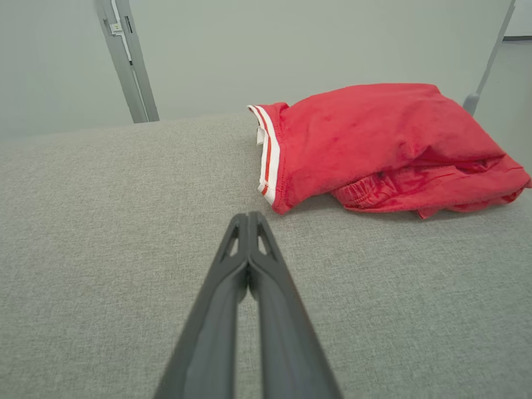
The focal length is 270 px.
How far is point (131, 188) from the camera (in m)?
0.290
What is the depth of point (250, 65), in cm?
71.2
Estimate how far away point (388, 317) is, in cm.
17.4
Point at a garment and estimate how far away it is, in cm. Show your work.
Pixel: (383, 144)
Endpoints: (261, 162), (497, 143)
Size in pixels = sqrt((497 - 261)^2 + (162 - 143)^2) = 237 px
Actual size ≈ 21.1 cm
Depth = focal length * actual size / size in pixels = 270 * 21.1 / 237 = 24.0 cm
